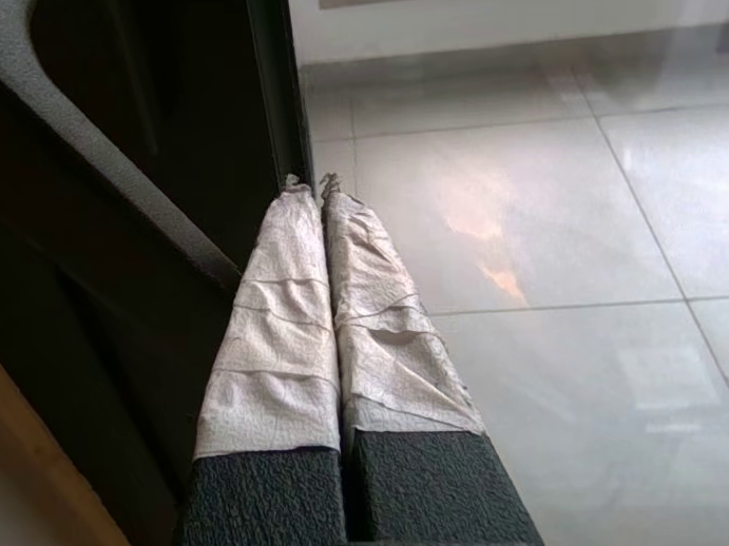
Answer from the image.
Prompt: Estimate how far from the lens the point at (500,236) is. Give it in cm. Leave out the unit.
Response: 149.4

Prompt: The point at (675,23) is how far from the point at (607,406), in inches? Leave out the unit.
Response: 41.6

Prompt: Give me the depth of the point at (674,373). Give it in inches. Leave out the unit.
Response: 50.2

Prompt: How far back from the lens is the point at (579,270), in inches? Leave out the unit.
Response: 56.3

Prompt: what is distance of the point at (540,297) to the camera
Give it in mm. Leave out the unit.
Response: 1384

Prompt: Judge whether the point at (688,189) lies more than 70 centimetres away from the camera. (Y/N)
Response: Y.

